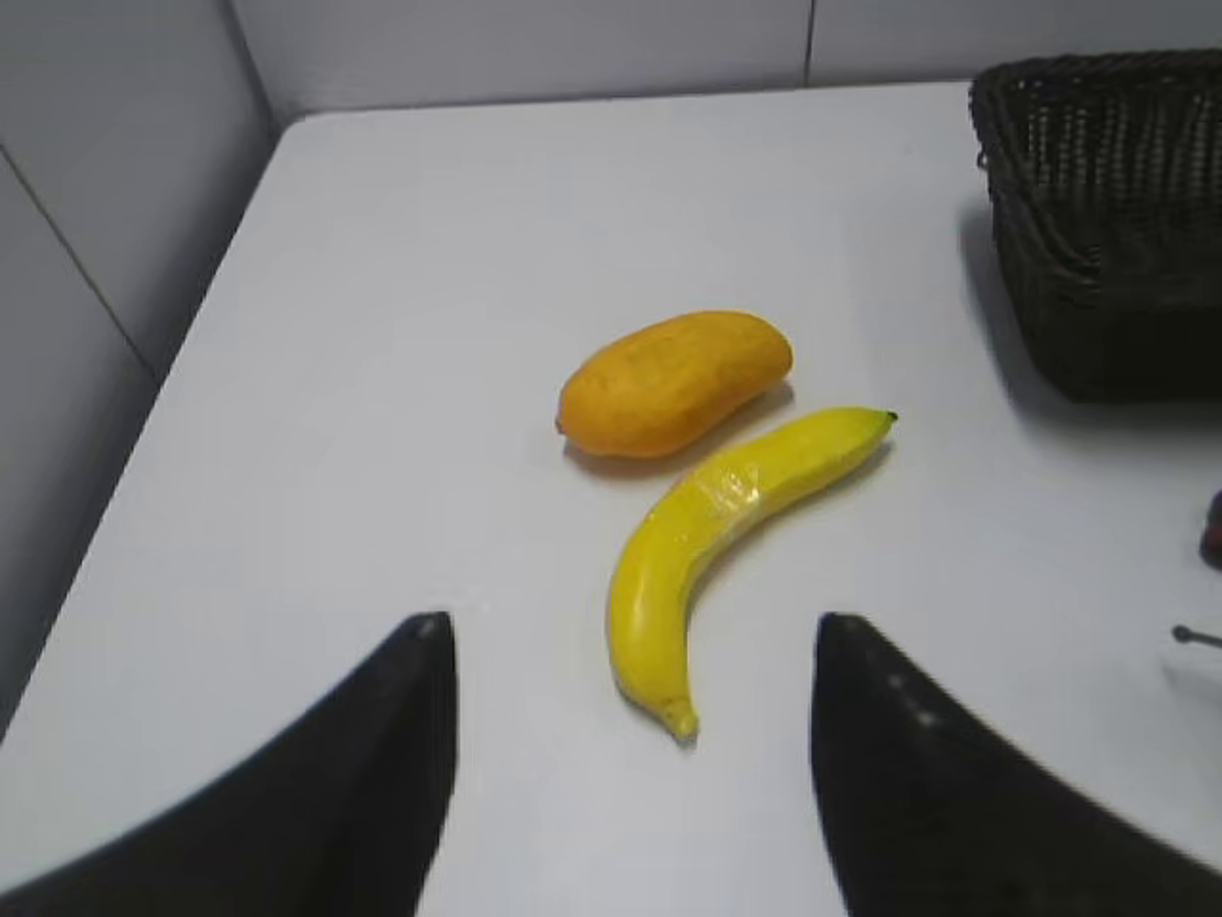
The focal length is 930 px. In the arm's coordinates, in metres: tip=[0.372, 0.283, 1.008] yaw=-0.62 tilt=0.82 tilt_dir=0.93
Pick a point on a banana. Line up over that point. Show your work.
Banana: pixel (718, 543)
Where the gripper would land: (605, 831)
Offset right in the picture ≈ 0.046 m
Offset up in the picture ≈ 0.111 m
Picture right, in the arm's axes = (cos(yaw), sin(yaw)) = (cos(-0.62), sin(-0.62)) = (0.814, -0.581)
Picture up, in the arm's axes = (-sin(yaw), cos(yaw)) = (0.581, 0.814)
Move = offset right · picture right + offset up · picture up = 0.046 · (0.814, -0.581) + 0.111 · (0.581, 0.814) = (0.102, 0.064) m
New position = tip + move = (0.372, 0.283) + (0.102, 0.064) = (0.474, 0.347) m
Length of the move = √(0.102² + 0.064²) = 0.120 m
Already lined up (within 0.02 m)? 0.120 ≥ 0.02, so no
